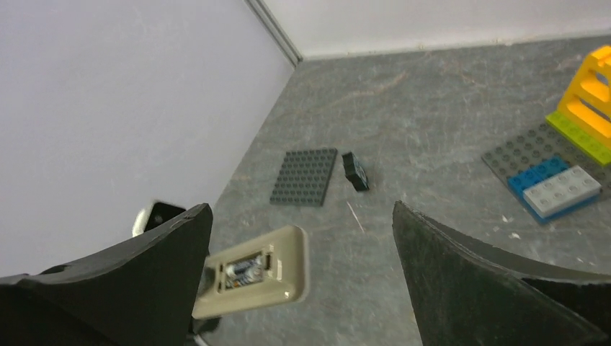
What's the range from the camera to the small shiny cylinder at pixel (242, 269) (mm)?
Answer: Somewhere near 223 millimetres.
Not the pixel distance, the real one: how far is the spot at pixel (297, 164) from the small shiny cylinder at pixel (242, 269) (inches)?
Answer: Roughly 18.1 inches in a straight line.
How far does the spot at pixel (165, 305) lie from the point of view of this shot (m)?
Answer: 0.100 metres, roughly.
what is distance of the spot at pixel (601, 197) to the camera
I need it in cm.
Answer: The spot at pixel (601, 197) sits about 37.0 centimetres away.
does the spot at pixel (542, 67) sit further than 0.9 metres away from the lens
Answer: no
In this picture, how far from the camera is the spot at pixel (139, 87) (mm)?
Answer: I'd estimate 641 millimetres.
